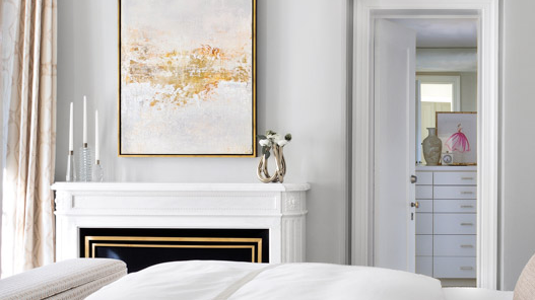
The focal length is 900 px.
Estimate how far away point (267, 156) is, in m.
4.652
